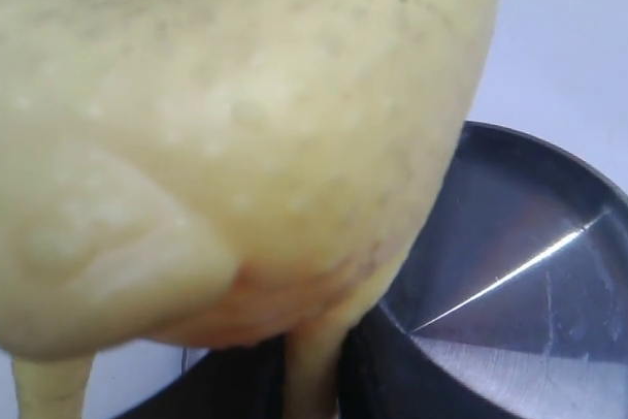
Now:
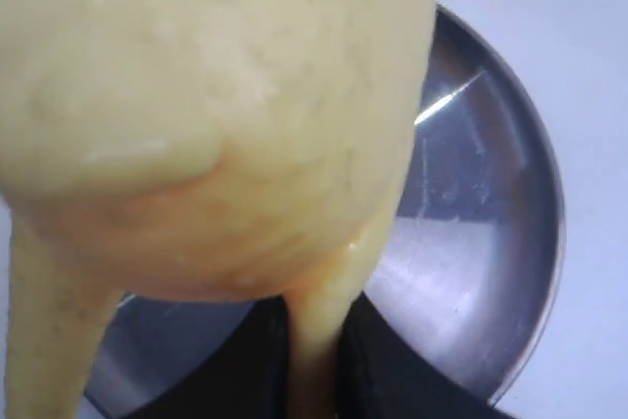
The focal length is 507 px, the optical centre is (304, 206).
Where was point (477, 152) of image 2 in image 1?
[606, 288]
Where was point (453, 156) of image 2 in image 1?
[579, 291]
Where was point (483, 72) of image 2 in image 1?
[608, 210]
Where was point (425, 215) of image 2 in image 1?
[552, 351]
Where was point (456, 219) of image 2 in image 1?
[586, 357]
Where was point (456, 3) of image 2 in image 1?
[574, 144]
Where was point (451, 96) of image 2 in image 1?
[576, 233]
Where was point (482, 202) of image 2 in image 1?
[614, 339]
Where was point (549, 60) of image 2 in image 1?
out of view
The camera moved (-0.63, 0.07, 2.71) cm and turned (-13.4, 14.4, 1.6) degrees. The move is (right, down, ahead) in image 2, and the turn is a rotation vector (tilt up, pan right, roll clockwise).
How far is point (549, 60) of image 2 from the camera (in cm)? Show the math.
Match in image 1: out of view, so can't triangulate
Depth by eye ≈ 26.6 cm
